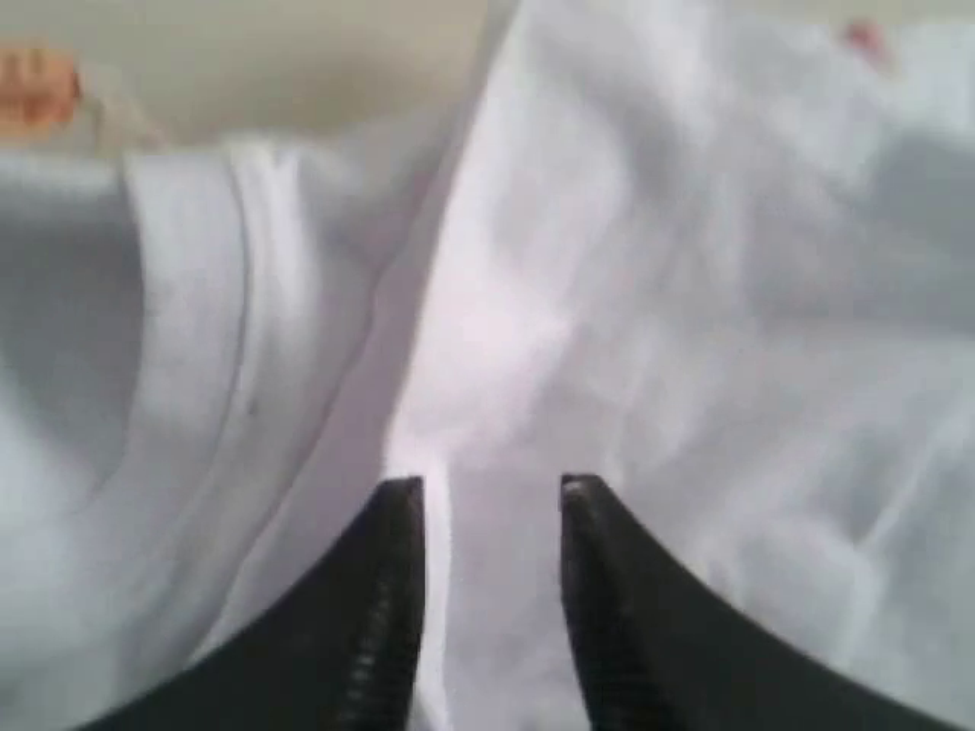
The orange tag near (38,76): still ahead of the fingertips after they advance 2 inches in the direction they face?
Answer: Yes
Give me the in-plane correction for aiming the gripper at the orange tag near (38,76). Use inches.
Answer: Left: 4.5 inches, up: 2.6 inches
